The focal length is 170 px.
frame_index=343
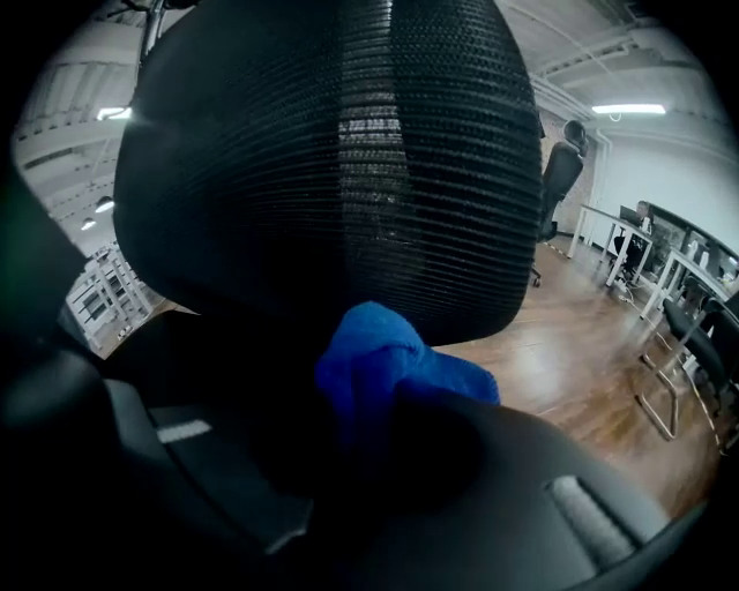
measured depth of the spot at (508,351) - 72 centimetres
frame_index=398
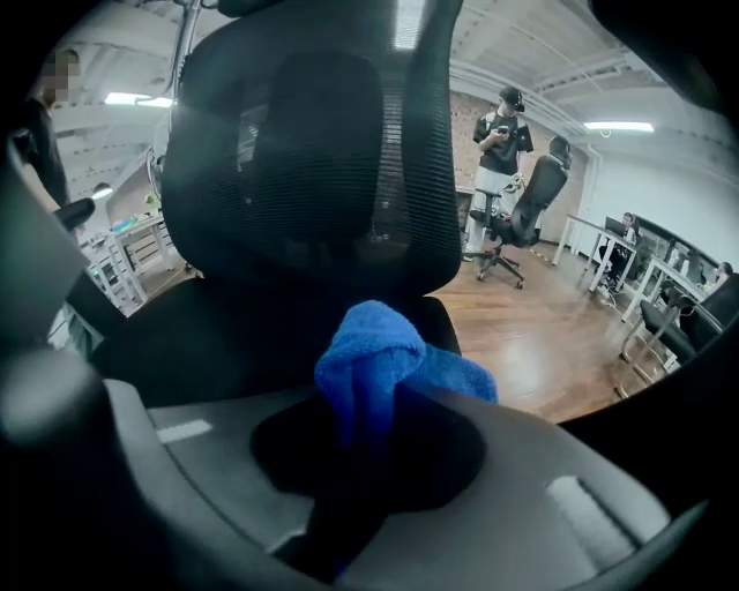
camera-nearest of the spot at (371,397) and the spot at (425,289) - the spot at (371,397)
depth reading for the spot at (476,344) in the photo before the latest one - 79 centimetres
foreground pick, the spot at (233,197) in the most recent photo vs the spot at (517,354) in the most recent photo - the spot at (233,197) in the most recent photo
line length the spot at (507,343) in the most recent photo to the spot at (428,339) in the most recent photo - 100 centimetres
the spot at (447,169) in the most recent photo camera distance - 13 centimetres
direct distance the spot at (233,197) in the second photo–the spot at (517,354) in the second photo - 120 centimetres
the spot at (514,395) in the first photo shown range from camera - 55 centimetres
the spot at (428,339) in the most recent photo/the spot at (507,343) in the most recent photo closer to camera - the spot at (428,339) in the most recent photo
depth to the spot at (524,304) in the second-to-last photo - 97 centimetres
